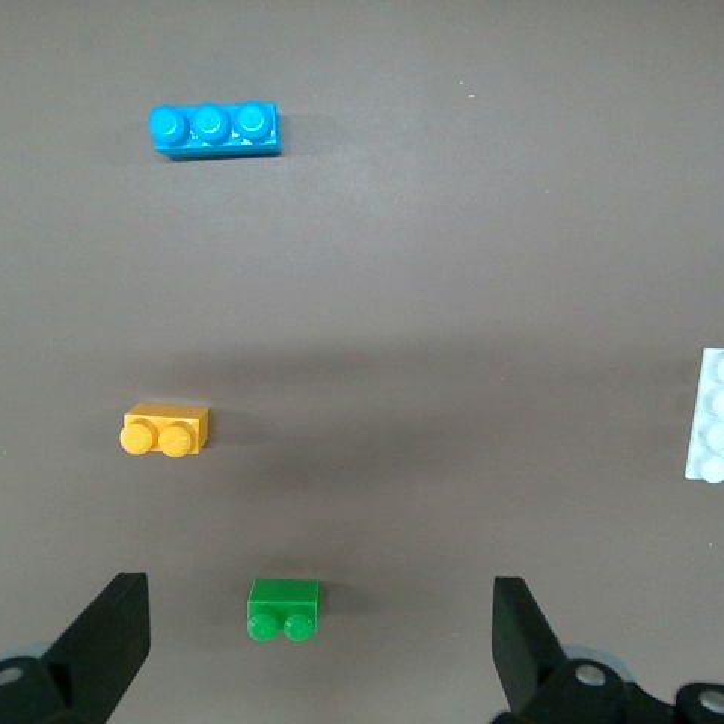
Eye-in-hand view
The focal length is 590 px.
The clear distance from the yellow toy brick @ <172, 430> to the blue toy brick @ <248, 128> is 8 inches.
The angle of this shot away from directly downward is 11°.
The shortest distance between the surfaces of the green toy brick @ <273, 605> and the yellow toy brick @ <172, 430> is 6 inches.
